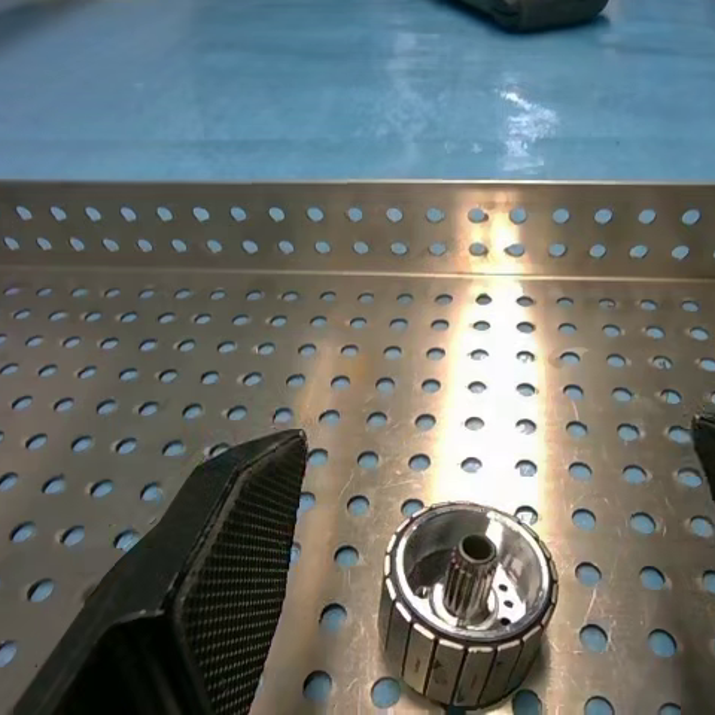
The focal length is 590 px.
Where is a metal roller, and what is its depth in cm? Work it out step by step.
Position in the image: (469, 580)
Opposite edges: (385, 579), (543, 631)
Size in pixels = √((543 − 385)² + (631 − 579)²) = 166 px
Actual size ≈ 3.3 cm
Depth = focal length × actual size ÷ size in pixels = 590 × 3.3 ÷ 166 = 11.7 cm
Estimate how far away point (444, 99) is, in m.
0.362
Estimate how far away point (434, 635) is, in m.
0.113
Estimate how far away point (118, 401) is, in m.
0.192
